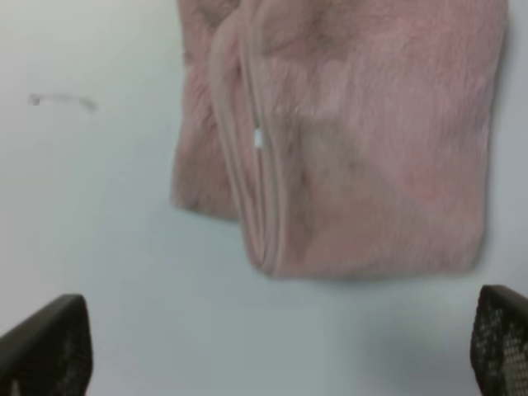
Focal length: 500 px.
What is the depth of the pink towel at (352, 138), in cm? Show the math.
Physical size ~ 15.8 cm
Opposite edges: (220, 138), (487, 138)
Size in pixels = 487 - 220 = 267 px
Depth = focal length * physical size / size in pixels = 500 * 15.8 / 267 = 29.6 cm
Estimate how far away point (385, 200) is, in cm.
27.9
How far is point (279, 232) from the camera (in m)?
0.313
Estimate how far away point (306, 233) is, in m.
0.299
